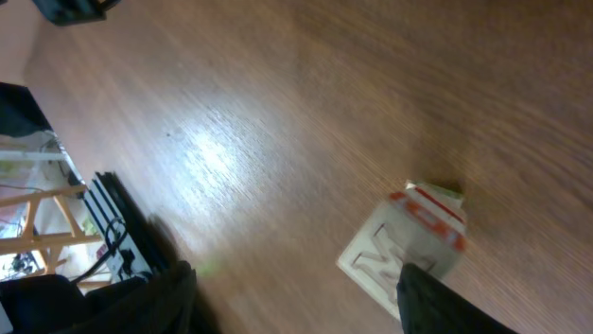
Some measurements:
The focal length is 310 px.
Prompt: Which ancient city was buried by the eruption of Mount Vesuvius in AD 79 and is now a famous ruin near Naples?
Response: Pompeii

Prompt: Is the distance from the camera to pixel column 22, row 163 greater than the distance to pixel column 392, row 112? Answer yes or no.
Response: Yes.

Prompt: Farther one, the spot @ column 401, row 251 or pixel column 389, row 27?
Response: Pixel column 389, row 27.

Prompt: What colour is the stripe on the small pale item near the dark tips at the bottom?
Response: Red

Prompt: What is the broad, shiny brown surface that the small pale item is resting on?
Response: A wooden tabletop

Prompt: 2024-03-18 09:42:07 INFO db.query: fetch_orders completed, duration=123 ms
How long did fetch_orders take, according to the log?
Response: 123 ms

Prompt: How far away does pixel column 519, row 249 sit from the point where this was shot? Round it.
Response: About 20 cm.

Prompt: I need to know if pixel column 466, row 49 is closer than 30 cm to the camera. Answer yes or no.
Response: Yes.

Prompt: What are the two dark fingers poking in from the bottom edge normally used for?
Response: Gripping objects

